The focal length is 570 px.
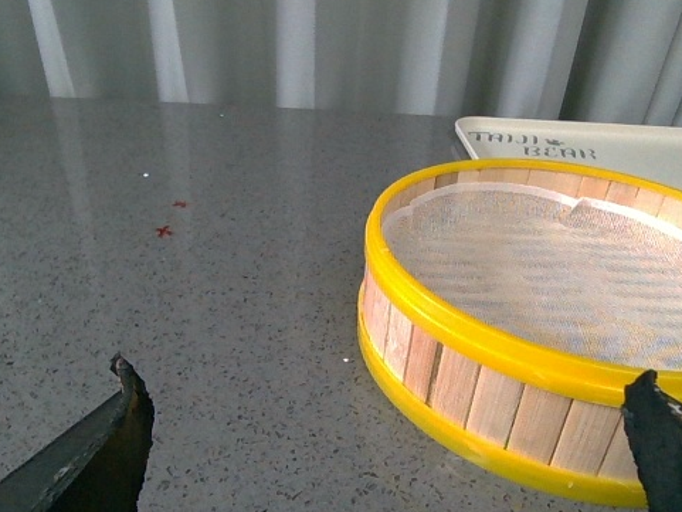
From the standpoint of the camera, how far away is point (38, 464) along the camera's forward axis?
73mm

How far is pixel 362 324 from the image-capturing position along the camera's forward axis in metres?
0.30

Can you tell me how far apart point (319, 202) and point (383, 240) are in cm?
20.6

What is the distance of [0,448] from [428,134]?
558mm

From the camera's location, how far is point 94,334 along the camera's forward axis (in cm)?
30.2

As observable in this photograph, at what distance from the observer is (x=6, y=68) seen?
0.71 metres

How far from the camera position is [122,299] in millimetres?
333

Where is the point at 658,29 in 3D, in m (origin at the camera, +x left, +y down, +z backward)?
(-0.358, -0.256, -0.650)

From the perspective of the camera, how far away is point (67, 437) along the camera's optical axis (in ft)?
0.26

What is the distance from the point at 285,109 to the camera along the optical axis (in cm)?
73.5

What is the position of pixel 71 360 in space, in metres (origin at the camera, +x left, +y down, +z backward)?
(0.137, 0.053, -0.282)

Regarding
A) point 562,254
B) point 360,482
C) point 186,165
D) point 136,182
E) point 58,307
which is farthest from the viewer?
point 186,165

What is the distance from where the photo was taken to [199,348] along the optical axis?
0.973 ft

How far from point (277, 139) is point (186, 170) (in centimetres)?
13.4

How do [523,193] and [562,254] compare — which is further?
[523,193]

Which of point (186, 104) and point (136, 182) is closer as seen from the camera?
point (136, 182)

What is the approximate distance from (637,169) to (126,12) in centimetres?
60.0

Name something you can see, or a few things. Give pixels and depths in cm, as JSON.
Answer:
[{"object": "basket", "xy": [559, 316], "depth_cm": 29.0}, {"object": "tray", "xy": [616, 155], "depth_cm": 63.7}]
